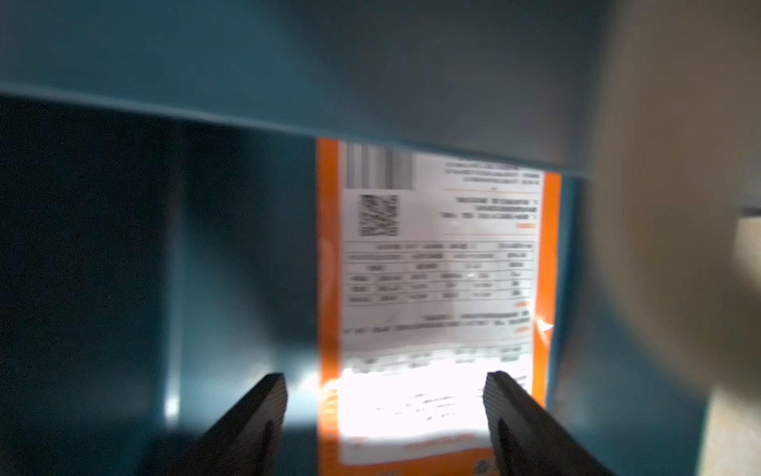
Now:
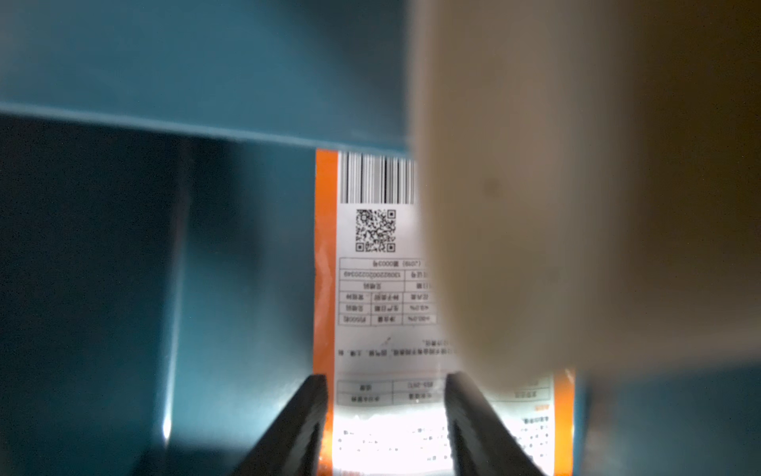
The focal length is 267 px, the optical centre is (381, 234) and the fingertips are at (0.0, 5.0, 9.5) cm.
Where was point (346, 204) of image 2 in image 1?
[349, 189]
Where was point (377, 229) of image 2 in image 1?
[380, 214]
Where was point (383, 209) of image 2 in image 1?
[386, 194]
